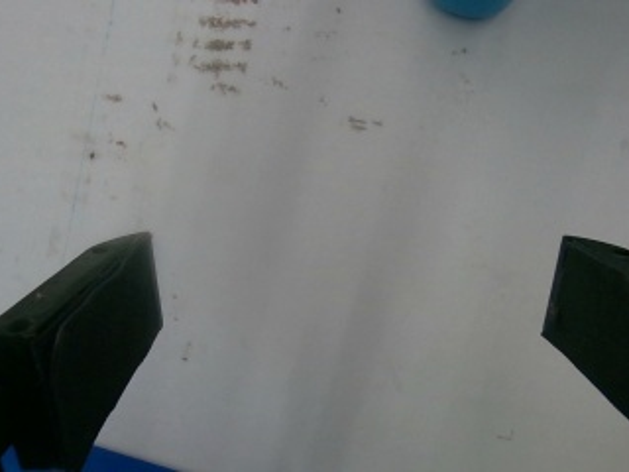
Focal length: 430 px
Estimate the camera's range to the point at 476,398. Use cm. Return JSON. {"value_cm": 20.3}
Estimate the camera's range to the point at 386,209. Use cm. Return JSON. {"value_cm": 20.7}
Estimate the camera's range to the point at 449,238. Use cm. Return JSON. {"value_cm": 20.4}
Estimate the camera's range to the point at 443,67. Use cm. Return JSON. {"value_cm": 20.4}
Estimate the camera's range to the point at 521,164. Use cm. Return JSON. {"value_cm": 20.1}
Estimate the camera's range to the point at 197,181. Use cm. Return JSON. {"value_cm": 21.5}
